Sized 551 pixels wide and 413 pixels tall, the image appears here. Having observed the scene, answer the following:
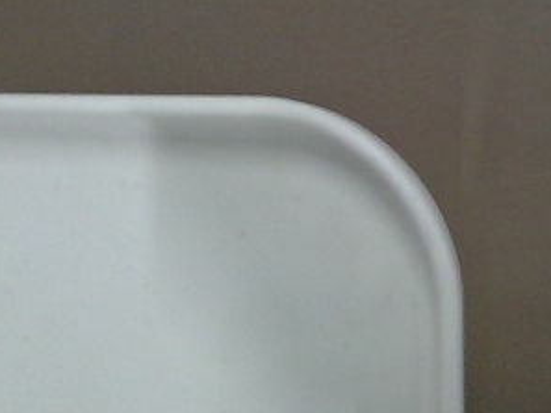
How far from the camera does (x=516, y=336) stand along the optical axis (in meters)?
0.221

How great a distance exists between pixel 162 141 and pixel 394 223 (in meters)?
0.047

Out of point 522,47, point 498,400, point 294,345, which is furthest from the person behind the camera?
point 498,400

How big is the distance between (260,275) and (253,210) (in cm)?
1.2

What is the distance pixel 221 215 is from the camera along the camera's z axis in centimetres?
16.4

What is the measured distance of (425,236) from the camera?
17.5 centimetres

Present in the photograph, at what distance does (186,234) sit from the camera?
0.165 metres

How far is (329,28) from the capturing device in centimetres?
22.7

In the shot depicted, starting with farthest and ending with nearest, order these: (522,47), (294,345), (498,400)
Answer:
(498,400)
(522,47)
(294,345)

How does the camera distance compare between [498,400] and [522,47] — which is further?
[498,400]

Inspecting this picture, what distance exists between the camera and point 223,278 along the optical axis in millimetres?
163

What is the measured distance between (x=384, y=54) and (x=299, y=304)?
0.290 ft

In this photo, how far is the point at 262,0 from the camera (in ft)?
0.767

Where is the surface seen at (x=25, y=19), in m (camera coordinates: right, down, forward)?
(-0.076, -0.058, 0.269)

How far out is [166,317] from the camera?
6.50 inches

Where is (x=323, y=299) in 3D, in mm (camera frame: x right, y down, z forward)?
(9, 17, 159)

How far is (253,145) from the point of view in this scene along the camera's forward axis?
16.3cm

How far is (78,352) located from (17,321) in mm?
14

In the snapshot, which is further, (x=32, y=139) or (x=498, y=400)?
(x=498, y=400)

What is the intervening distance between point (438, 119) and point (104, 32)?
10.4 centimetres

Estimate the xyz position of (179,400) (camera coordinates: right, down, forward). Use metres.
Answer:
(-0.017, 0.035, 0.164)

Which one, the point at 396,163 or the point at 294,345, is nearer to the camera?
the point at 294,345
